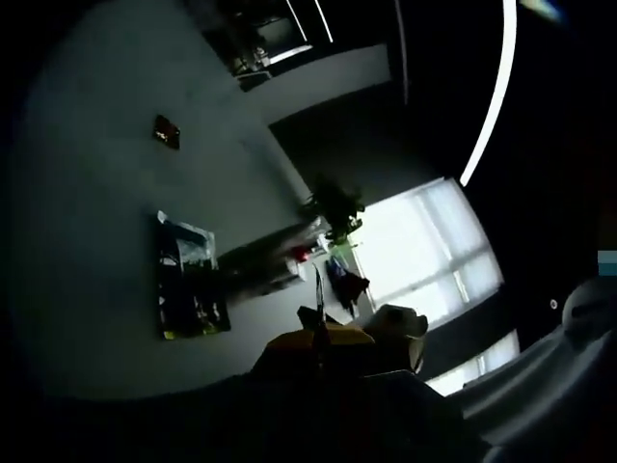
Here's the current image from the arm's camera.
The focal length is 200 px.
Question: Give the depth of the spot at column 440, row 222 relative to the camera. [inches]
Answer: About 93.2in.

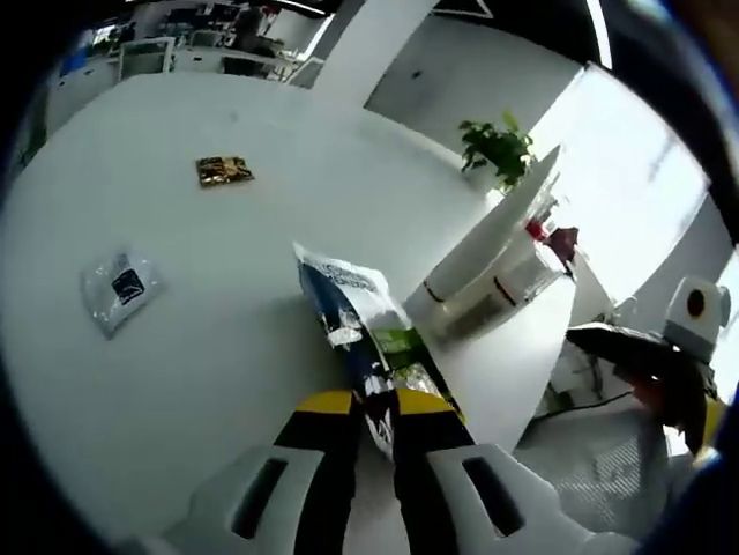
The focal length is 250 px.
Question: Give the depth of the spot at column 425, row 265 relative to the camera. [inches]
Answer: About 11.2in.

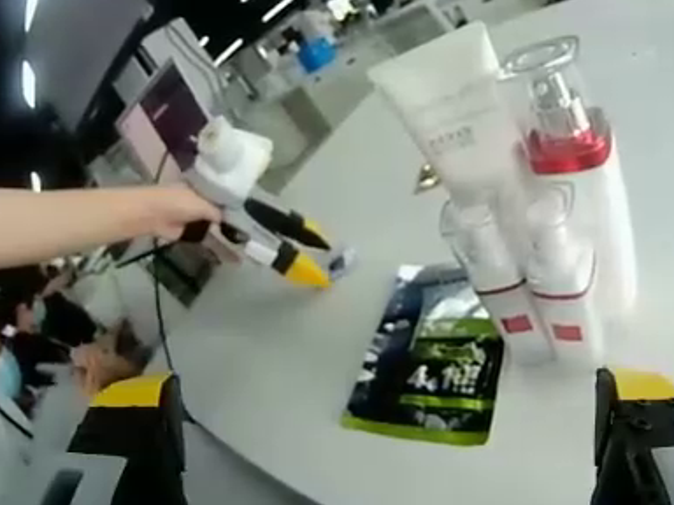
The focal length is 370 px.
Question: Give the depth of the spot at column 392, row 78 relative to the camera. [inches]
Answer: About 6.2in.

